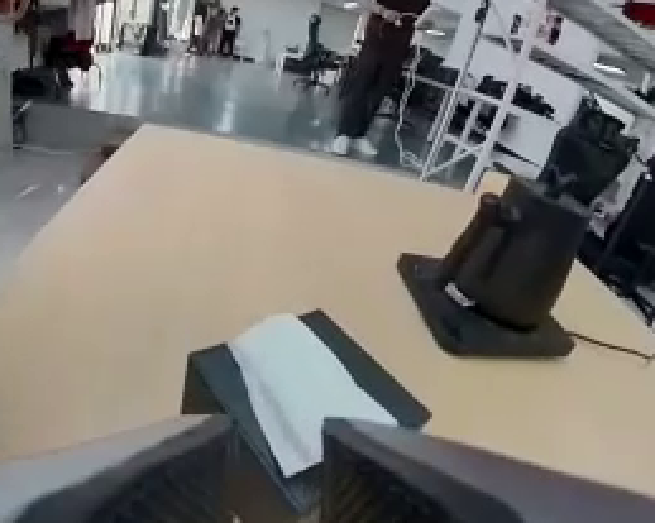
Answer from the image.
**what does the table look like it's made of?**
It looks like light-coloured wood or a wood-effect board.

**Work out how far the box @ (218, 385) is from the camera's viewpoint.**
20.5cm

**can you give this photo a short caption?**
gripper reaching toward a tissue box

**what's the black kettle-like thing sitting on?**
a flat black base on the table

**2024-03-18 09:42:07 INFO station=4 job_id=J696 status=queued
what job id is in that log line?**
J696

